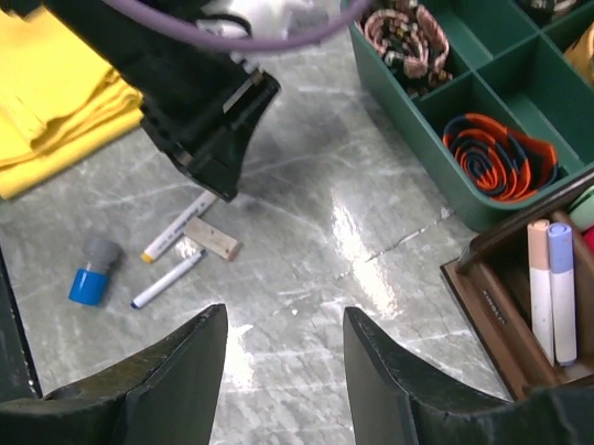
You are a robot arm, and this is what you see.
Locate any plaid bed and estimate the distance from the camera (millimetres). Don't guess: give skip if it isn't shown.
skip

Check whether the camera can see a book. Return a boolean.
False

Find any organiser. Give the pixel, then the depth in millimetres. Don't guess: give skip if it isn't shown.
[486, 317], 336 millimeters

